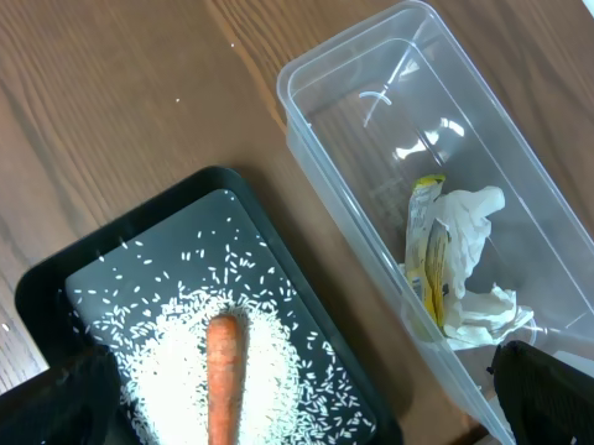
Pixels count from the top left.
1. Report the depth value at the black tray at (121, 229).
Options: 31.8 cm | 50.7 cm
31.8 cm
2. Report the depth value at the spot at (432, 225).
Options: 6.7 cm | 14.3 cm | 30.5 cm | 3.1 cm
30.5 cm
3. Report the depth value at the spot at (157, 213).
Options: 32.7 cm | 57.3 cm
32.7 cm
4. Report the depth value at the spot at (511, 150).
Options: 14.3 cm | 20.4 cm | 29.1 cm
29.1 cm
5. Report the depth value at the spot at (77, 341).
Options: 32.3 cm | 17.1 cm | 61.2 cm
32.3 cm
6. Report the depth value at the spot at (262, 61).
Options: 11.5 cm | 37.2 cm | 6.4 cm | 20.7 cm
37.2 cm
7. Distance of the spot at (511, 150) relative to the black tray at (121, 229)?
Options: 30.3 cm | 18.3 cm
30.3 cm
